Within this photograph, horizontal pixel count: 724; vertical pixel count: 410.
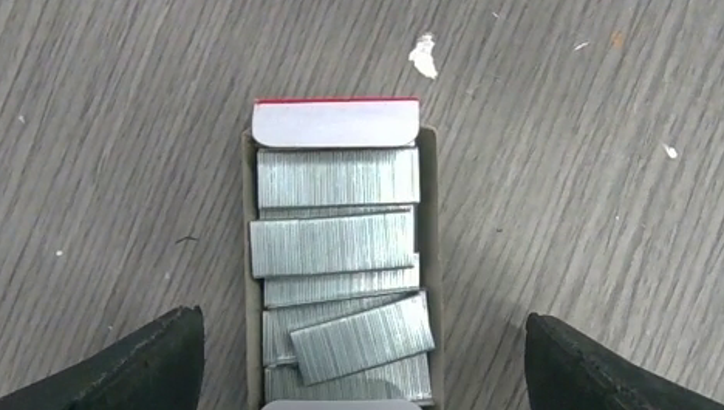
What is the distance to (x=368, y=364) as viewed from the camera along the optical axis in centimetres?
14.2

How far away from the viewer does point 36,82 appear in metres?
0.160

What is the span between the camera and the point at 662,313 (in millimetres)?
156

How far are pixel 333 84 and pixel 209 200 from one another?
4.0 centimetres

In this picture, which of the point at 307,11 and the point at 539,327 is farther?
the point at 307,11

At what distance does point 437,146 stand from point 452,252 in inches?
1.00

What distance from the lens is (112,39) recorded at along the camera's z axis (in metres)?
0.160

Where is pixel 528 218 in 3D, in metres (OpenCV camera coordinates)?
(0.039, 0.003, 0.157)

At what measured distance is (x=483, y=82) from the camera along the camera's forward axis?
160mm

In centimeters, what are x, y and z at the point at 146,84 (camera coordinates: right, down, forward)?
(-5.1, -2.8, 16.0)

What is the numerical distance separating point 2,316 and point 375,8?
114 millimetres

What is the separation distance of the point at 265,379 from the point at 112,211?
0.054 m

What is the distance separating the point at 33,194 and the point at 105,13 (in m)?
0.046

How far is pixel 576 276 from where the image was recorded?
0.513ft

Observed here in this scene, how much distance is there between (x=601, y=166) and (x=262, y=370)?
92 mm

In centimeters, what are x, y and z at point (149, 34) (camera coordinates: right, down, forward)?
(-5.0, -4.0, 16.0)

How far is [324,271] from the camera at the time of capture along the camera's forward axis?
0.144m

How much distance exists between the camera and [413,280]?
0.145 meters

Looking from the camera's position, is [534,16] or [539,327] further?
[534,16]

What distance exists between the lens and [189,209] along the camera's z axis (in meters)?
0.158

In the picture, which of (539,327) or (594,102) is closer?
(539,327)
